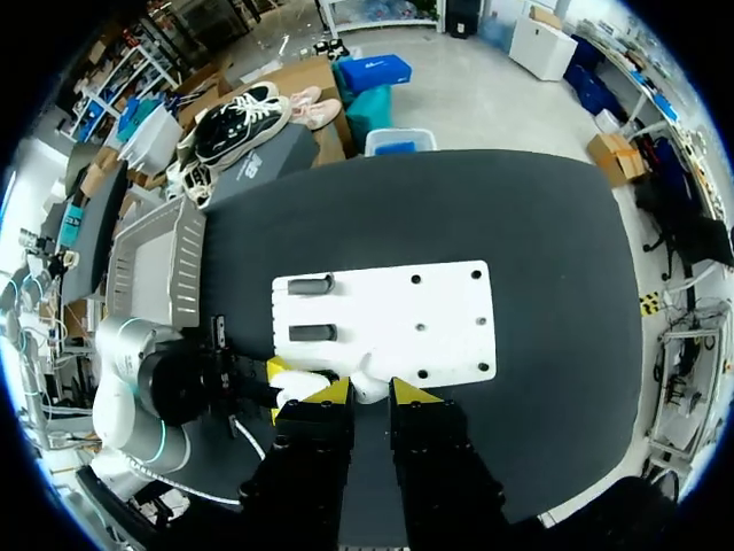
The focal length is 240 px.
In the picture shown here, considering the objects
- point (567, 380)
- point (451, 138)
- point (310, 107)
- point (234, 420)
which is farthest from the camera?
point (451, 138)

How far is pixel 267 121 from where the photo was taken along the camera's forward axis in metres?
0.485

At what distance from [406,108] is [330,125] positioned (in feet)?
2.668

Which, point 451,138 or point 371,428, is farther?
point 451,138

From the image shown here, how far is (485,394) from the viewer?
11.03 inches

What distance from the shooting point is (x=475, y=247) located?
0.310m

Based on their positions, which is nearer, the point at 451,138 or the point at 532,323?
the point at 532,323

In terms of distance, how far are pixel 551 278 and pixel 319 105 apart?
806mm

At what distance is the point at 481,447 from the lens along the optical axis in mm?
270

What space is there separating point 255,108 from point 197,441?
80.2cm

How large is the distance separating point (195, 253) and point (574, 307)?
64.2 centimetres

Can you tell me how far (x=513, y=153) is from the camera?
32.4cm

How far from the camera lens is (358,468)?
0.285 metres

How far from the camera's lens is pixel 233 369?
194 millimetres

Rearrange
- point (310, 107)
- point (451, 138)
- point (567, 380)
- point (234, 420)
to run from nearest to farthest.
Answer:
point (234, 420) < point (567, 380) < point (310, 107) < point (451, 138)

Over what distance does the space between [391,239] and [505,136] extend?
57.00 inches

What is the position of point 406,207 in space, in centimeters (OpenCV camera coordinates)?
(4.9, -11.6, 33.1)

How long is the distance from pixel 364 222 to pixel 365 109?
0.919 metres

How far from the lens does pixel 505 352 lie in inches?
11.20

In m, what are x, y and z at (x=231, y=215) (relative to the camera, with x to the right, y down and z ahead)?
(-0.256, -0.133, 0.372)

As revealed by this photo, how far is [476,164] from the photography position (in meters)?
0.328

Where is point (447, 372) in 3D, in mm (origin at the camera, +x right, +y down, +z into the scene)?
(96, 107, 284)

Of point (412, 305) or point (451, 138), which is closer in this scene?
point (412, 305)
